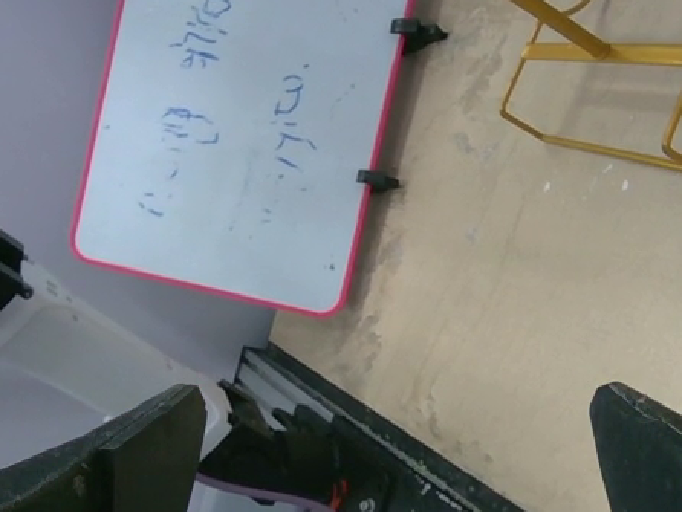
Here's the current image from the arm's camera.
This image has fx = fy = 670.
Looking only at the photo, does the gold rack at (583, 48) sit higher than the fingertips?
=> yes
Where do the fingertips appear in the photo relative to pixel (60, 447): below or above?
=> above
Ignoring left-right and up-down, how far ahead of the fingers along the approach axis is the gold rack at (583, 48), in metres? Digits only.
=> 0.308
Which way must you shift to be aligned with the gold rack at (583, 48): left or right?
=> right
